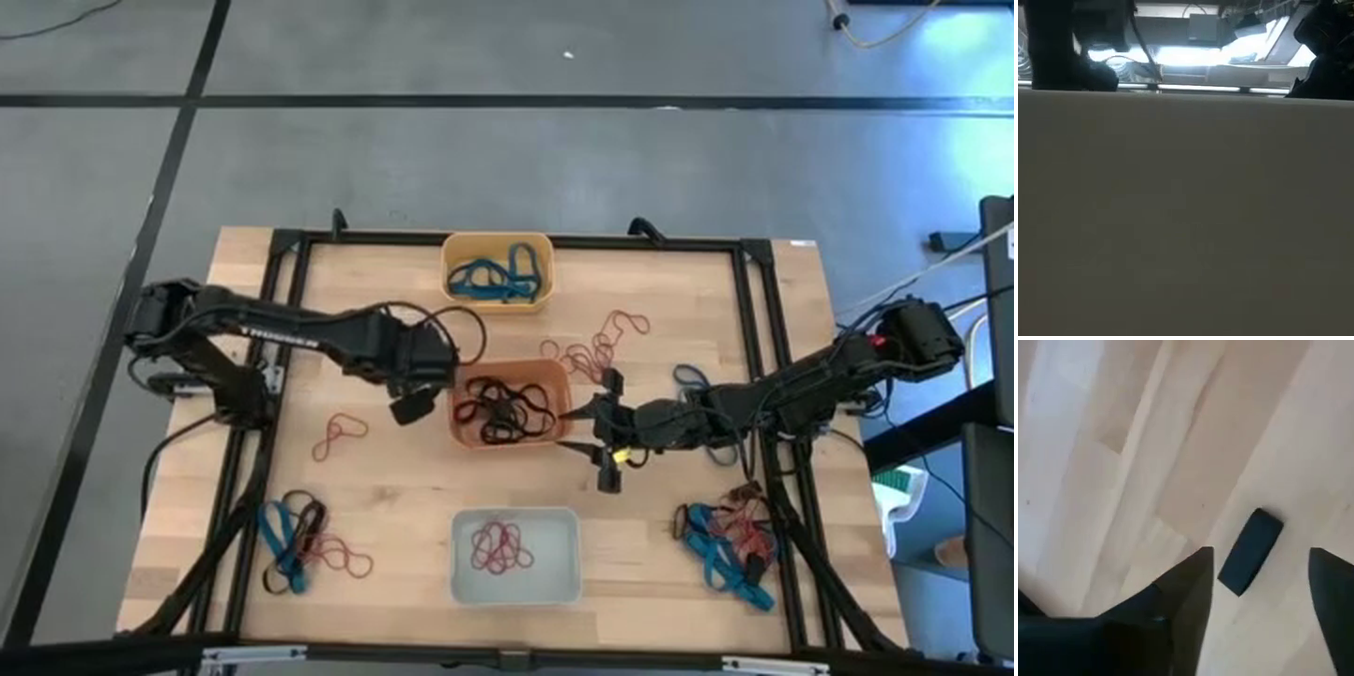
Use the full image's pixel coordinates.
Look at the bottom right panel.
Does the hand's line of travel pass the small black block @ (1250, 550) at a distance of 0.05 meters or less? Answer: Yes
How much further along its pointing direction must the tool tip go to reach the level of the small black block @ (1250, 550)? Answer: 7.8 centimeters
